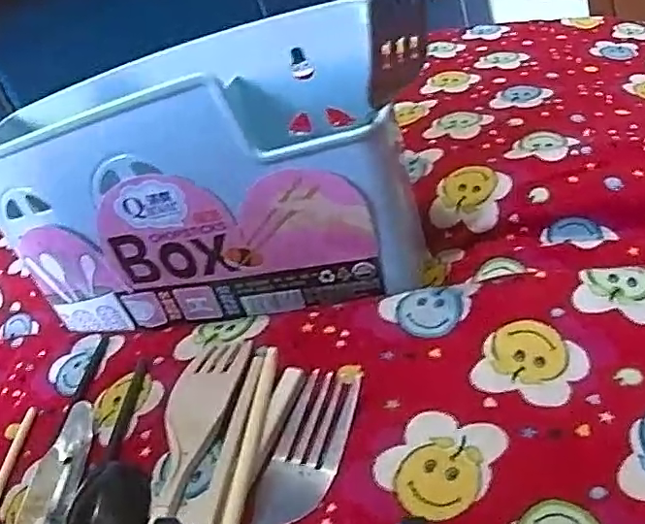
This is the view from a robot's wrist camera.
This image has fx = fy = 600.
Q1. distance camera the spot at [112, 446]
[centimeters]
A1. About 20.9 centimeters

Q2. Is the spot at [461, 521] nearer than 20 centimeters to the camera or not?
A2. Yes

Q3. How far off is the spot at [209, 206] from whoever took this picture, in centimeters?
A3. About 22.4 centimeters

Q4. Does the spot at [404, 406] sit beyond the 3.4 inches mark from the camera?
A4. Yes

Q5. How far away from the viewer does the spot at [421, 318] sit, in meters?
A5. About 0.218 meters

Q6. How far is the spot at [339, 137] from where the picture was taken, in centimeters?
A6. About 20.5 centimeters

